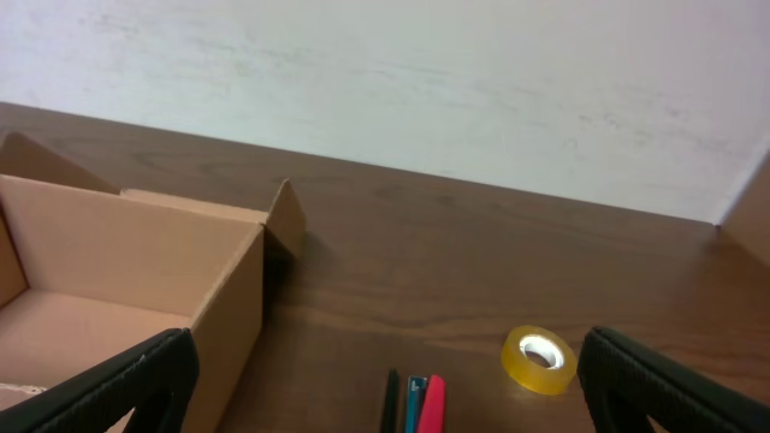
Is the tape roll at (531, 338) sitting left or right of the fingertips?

From what I can see, right.

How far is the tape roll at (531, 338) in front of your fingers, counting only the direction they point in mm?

About 184 millimeters.

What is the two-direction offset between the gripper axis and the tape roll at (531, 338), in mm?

It's 125 millimeters to the right and 160 millimeters down in the gripper's frame.

